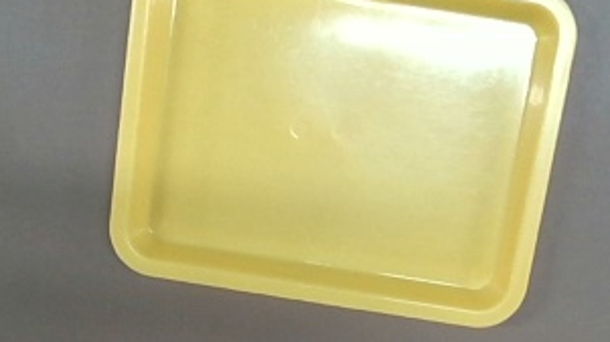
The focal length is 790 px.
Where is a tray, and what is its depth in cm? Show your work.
Position in the image: (341, 120)
Edges: (125, 97), (549, 163)
Size in pixels = √((549 - 125)² + (163 - 97)²) = 429 px
Physical size ≈ 32.9 cm
Distance from the camera = focal length · physical size / size in pixels = 790 · 32.9 / 429 = 60.6 cm
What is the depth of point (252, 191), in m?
0.638
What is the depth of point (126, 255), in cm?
62.3
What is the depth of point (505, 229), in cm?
62.6
